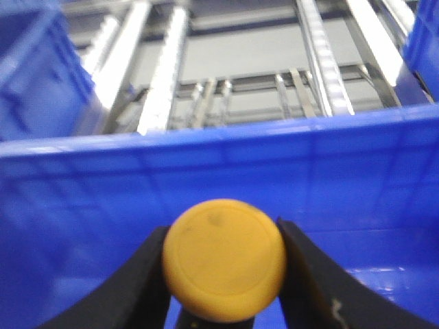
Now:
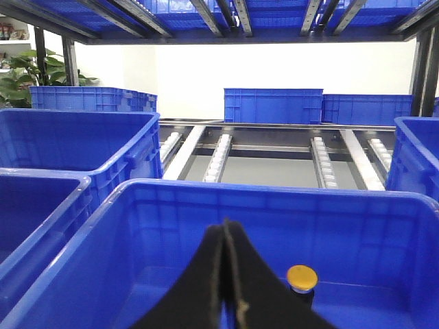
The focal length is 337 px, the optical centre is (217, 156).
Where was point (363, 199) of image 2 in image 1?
[395, 126]
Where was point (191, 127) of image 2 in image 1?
[132, 7]
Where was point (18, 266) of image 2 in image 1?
out of view
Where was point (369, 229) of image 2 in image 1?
[400, 168]
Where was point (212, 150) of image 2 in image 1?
[164, 37]
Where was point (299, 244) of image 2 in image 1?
[287, 200]
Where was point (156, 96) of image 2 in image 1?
out of view
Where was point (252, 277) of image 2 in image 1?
on the gripper
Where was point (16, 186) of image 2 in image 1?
out of view
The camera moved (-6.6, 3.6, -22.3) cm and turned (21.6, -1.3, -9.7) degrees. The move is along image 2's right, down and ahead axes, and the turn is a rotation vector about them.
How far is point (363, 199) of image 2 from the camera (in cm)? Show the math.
Match in image 1: (395, 126)
Lens distortion: small
Corrected for the turn = (395, 126) rotated by (-21.6, 1.3, 9.7) degrees = (407, 290)
Shift in y = 290 - 199 = 91 px
Pixels from centre = 290 - 156 = 134 px
Depth = (focal length * move down - pixels from centre * move ahead) / shift = (337 * 3.6 - 134 * (-22.3)) / 91 = (1213.2 - (-2988.2)) / 91 = 4201.4 / 91 = 46.2 cm
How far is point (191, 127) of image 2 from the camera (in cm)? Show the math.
Match in image 1: (132, 7)
Lens distortion: small
Corrected for the turn = (132, 7) rotated by (-21.6, 1.3, 9.7) degrees = (161, 132)
Shift in x = 161 - 191 = -30 px
Pixels from centre = 161 - 217 = -56 px
Depth = (focal length * move right - pixels from centre * move ahead) / shift = (337 * (-6.6) - (-56) * (-22.3)) / (-30) = (-2224.2 - 1248.8) / (-30) = -3473 / (-30) = 115.8 cm
